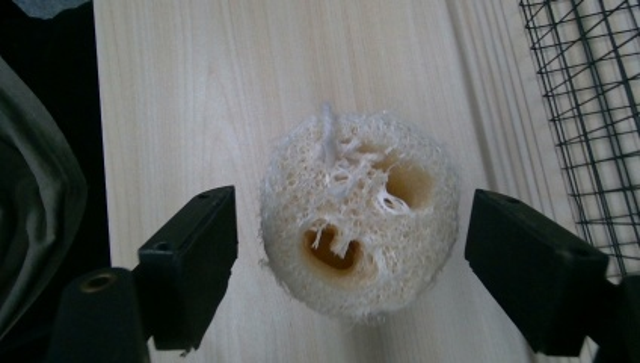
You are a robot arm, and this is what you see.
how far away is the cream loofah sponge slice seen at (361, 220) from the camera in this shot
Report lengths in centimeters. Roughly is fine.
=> 9
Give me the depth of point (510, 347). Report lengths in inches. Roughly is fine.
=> 6
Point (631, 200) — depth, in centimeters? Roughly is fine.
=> 16
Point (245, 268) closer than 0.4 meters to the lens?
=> yes
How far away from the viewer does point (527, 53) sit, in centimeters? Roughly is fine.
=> 18
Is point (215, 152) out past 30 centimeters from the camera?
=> no
